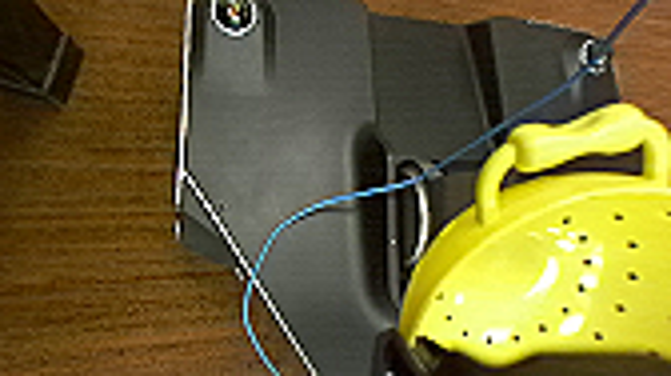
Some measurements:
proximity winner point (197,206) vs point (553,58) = point (197,206)
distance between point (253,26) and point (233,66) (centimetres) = 5.7
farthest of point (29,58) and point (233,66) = point (29,58)
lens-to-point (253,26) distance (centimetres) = 43.8
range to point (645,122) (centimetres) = 12.4
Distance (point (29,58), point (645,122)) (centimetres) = 76.6
